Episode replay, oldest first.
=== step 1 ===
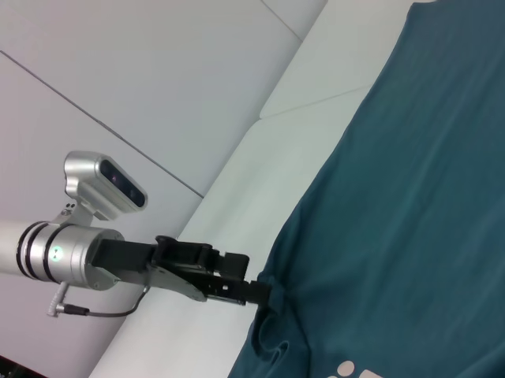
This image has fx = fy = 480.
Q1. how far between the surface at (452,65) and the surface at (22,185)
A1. approximately 694 millimeters

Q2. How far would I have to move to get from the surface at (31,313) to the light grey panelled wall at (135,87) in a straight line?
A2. approximately 444 millimeters

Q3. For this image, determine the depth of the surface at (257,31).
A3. approximately 1014 millimeters

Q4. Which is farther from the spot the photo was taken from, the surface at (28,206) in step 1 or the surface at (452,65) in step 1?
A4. the surface at (28,206) in step 1

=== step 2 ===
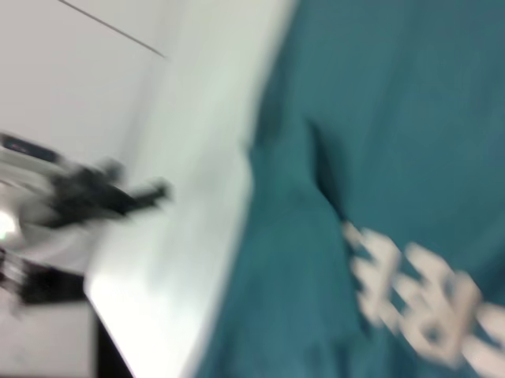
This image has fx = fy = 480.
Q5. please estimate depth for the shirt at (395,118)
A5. approximately 367 millimeters

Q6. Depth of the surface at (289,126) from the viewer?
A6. approximately 479 millimeters

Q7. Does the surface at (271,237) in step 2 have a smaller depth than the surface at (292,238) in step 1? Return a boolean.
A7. true

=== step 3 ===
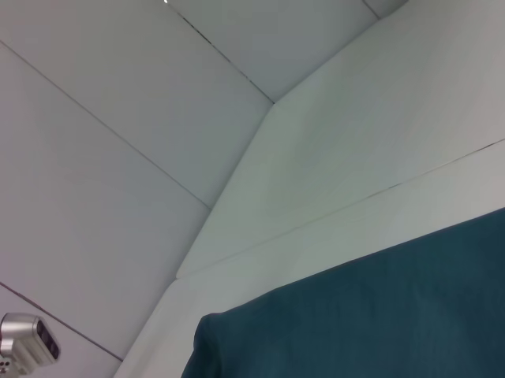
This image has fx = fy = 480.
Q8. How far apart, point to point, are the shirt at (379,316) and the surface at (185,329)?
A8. approximately 464 millimeters

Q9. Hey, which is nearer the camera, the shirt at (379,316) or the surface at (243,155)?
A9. the shirt at (379,316)

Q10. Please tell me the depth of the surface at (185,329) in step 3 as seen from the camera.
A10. approximately 803 millimeters

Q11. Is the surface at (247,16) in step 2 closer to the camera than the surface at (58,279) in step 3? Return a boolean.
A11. true

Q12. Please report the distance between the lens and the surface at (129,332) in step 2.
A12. approximately 651 millimeters

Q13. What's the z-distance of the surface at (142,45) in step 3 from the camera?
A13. approximately 1201 millimeters

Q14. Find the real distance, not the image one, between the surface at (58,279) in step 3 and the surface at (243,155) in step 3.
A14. approximately 561 millimeters

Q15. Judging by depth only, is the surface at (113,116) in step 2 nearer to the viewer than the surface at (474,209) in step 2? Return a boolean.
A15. false

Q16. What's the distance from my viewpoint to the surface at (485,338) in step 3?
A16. approximately 318 millimeters

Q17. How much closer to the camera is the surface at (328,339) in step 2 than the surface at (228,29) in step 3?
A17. 889 millimeters

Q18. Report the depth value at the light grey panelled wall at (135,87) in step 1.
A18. approximately 905 millimeters

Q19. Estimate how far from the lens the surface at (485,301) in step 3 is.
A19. approximately 338 millimeters

